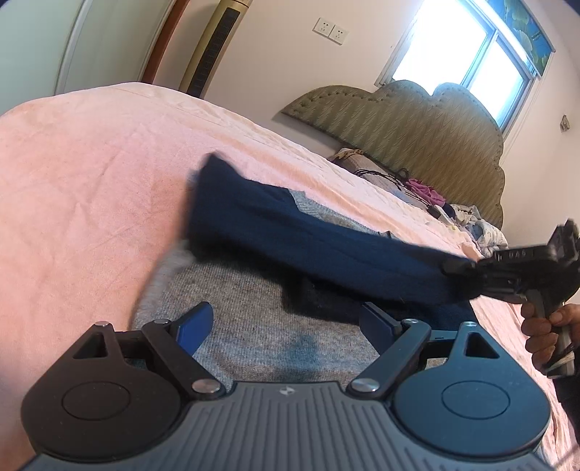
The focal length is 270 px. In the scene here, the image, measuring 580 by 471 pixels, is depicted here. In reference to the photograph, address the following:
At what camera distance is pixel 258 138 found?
0.547m

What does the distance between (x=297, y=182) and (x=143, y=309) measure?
349 mm

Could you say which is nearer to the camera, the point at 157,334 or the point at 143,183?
the point at 157,334

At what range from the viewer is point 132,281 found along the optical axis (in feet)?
0.485

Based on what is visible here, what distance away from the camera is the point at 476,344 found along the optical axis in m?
0.075

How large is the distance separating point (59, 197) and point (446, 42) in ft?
6.377

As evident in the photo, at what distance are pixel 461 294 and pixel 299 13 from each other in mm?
1463

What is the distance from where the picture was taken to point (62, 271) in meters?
0.122

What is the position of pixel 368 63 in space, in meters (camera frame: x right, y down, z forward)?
(0.459, -0.980, 1.206)

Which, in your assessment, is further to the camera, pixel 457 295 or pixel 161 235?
pixel 457 295

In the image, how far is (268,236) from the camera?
22.4cm

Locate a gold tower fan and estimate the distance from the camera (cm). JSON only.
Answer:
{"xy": [214, 47], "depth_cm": 95.4}

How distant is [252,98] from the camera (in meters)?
1.292

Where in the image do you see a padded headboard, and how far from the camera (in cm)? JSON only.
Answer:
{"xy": [398, 120], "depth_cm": 133.9}

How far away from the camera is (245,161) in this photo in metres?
0.394

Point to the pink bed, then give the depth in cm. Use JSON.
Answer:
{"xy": [90, 174], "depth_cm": 20.0}

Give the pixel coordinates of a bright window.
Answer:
(471, 47)

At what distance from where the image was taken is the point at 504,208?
1784mm

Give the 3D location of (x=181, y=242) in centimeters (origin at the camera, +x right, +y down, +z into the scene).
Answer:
(-7.6, -0.1, 19.3)

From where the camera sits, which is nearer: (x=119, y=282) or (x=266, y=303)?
(x=119, y=282)

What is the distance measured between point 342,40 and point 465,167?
1.150 m
